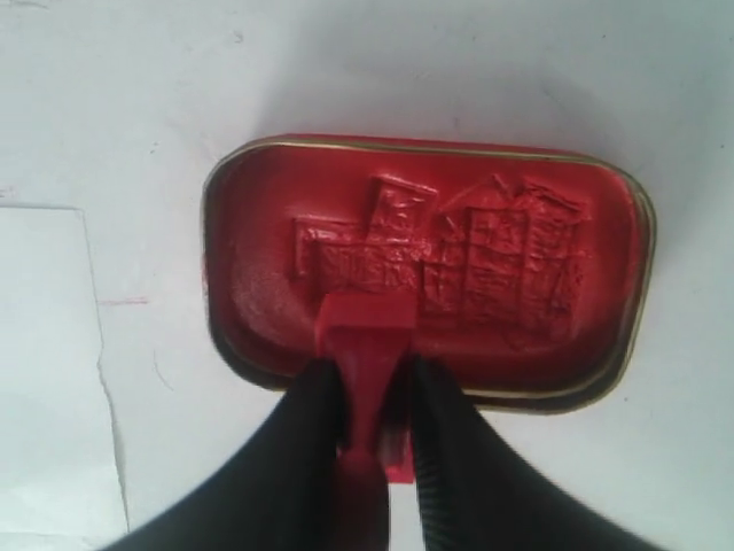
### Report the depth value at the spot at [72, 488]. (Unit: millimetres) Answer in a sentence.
The spot at [72, 488] has a depth from the camera of 238mm.

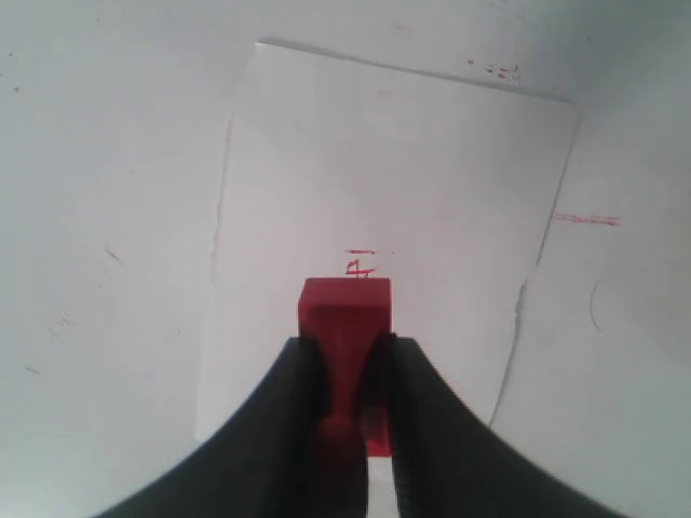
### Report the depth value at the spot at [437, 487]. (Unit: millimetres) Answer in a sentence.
The spot at [437, 487] has a depth from the camera of 64mm.

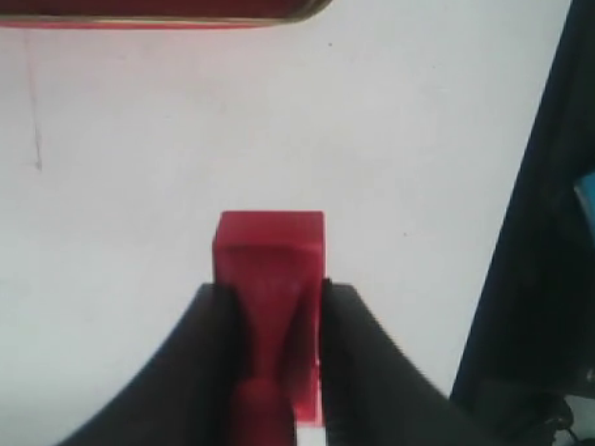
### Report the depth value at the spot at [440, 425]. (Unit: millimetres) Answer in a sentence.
The spot at [440, 425] has a depth from the camera of 77mm.

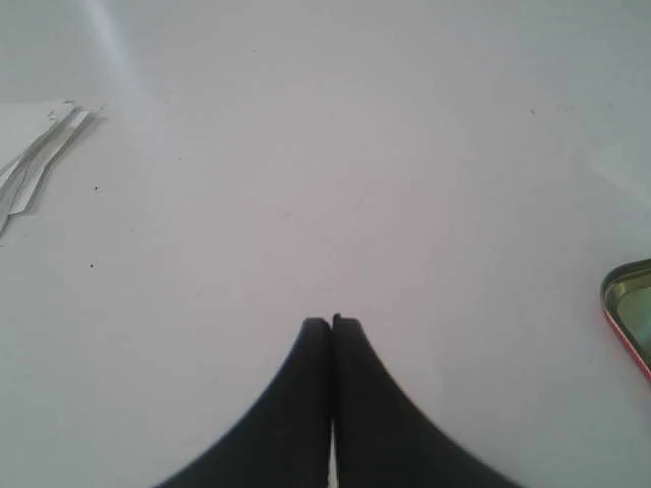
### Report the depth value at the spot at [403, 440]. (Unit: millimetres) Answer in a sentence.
The spot at [403, 440] has a depth from the camera of 70mm.

